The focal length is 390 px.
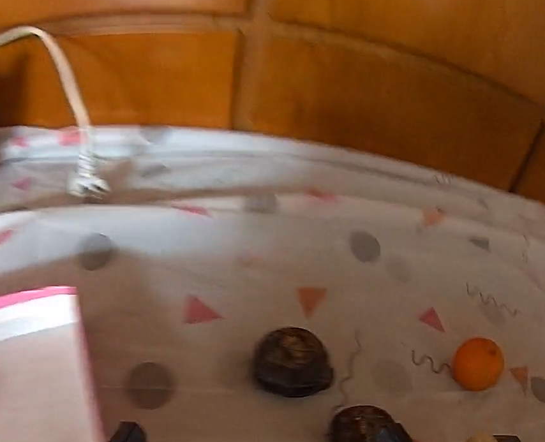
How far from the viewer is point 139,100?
397mm

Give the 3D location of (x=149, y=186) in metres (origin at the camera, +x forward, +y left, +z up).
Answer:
(0.356, 0.114, 0.036)

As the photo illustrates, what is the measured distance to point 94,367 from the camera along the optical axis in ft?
0.640

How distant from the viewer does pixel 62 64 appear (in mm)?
281

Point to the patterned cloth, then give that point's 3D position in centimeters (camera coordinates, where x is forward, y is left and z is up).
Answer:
[327, 274], at (30.0, -4.3, -4.1)

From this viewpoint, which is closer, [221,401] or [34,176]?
[221,401]

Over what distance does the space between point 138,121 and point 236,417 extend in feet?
1.100

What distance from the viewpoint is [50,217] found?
0.260 m

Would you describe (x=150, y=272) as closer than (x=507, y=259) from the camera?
Yes

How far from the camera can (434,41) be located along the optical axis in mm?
373

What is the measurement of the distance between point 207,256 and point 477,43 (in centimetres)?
37.4

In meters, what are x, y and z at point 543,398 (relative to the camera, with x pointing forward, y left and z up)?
(0.237, -0.223, -0.126)

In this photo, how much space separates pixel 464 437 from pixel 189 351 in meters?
0.186

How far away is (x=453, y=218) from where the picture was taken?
1.164 feet

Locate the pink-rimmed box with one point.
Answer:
(72, 363)

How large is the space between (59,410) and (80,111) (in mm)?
228

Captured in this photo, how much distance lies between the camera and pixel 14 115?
1.242 feet

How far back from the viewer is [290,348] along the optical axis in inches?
8.26

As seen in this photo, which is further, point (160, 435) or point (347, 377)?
point (347, 377)
